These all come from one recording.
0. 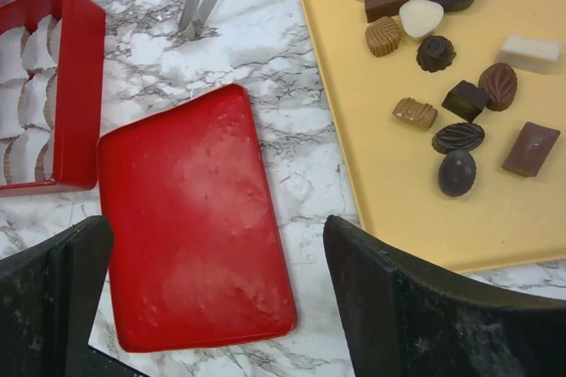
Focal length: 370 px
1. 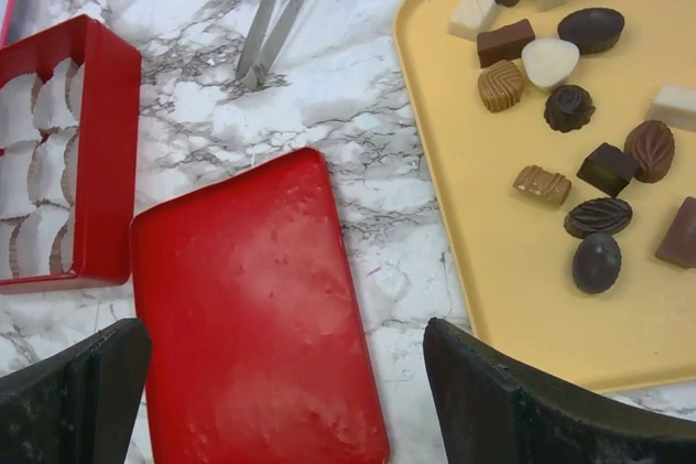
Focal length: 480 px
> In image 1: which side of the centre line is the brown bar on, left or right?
right
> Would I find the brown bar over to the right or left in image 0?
right
